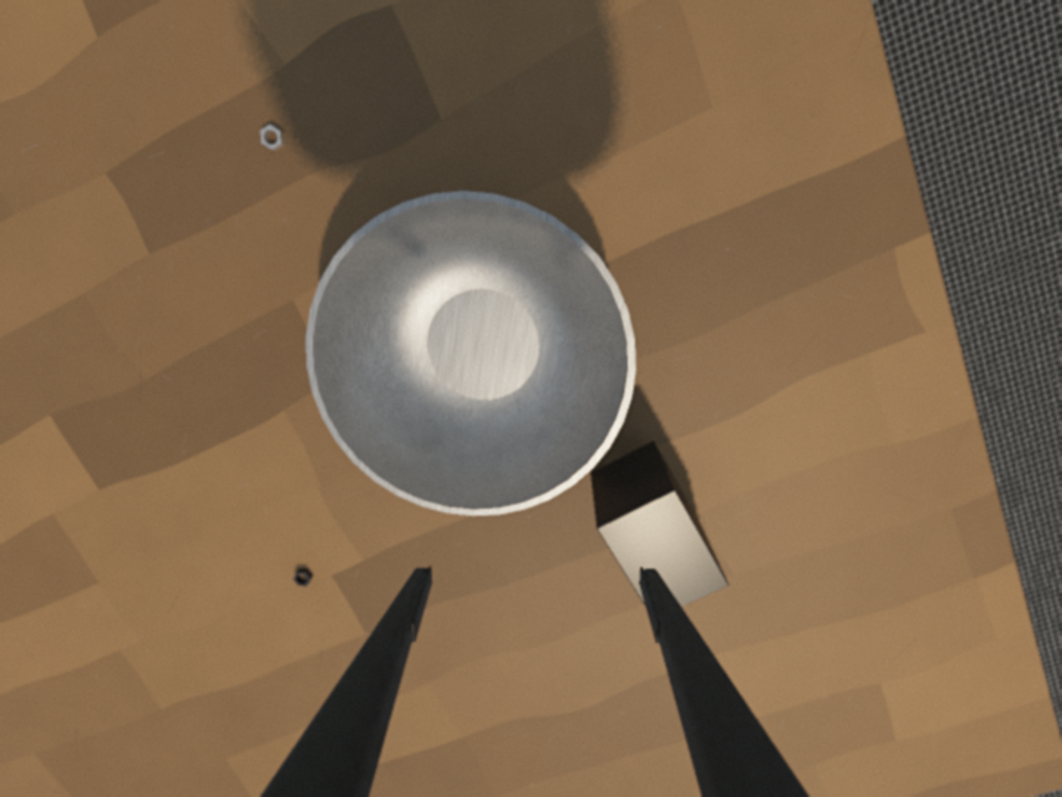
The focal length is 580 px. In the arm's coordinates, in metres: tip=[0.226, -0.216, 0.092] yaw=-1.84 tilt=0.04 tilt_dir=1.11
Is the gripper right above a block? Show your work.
Block: at (654, 526)
Going straight down, the gripper lands at: (548, 408)
Error right in the image ≈ 0.049 m
Error up in the image ≈ -0.038 m
Image right, in the arm's axes = (cos(yaw), sin(yaw)) = (cos(-1.84), sin(-1.84)) = (-0.266, -0.964)
Image up, in the arm's axes = (-sin(yaw), cos(yaw)) = (0.964, -0.266)
Move = error right * image right + error up * image up = 0.049 * (-0.266, -0.964) + (-0.038) * (0.964, -0.266) = (-0.050, -0.037) m
New position = tip + move = (0.226, -0.216) + (-0.050, -0.037) = (0.176, -0.253) m
Length of the move = sqrt((-0.050)^2 + (-0.037)^2) = 0.062 m
Lined up (within 0.02 m)? 0.062 >= 0.02, so no
